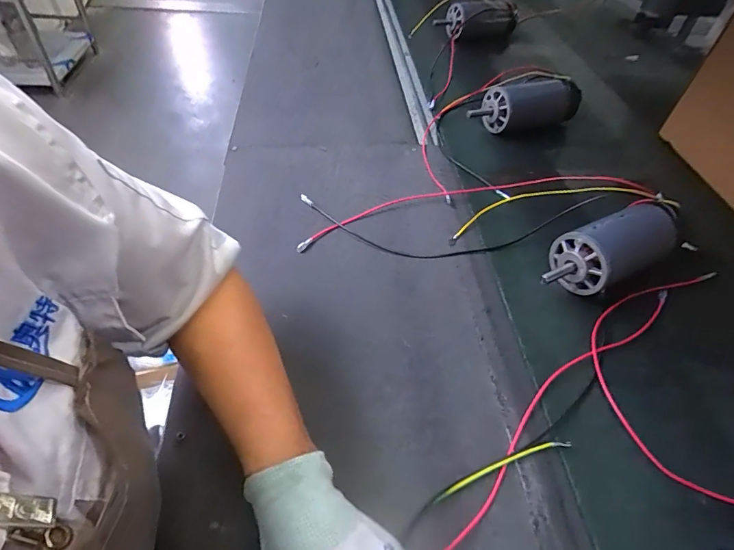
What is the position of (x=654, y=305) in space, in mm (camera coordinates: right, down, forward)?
(340, 36, 514)

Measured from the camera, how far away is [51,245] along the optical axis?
19.9cm

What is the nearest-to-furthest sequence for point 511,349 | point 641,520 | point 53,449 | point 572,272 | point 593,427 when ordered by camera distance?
point 53,449 < point 641,520 < point 593,427 < point 511,349 < point 572,272

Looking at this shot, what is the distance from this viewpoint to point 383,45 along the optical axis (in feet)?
3.37

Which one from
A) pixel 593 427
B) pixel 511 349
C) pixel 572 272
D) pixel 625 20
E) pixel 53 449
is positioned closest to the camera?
pixel 53 449

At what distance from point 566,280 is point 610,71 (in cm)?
77.4

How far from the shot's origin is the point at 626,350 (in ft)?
1.54

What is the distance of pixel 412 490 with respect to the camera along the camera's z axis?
0.35 meters

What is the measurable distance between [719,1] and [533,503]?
58.09 inches

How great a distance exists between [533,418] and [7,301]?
395mm

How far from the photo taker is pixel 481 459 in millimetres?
377

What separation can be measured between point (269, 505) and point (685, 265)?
0.57m

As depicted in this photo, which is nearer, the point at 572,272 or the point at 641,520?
the point at 641,520

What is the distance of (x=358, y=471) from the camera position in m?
0.36

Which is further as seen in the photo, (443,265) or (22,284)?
(443,265)

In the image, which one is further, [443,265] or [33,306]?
[443,265]

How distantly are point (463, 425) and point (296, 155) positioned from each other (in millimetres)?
472

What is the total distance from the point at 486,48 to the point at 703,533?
42.51 inches

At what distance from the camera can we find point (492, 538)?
13.38 inches

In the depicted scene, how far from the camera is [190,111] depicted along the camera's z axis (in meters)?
2.44

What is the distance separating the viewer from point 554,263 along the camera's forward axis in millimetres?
523

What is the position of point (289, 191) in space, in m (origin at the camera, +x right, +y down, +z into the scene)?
(-0.111, -0.119, 0.621)

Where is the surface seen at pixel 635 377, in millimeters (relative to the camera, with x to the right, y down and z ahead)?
(278, 107, 450)
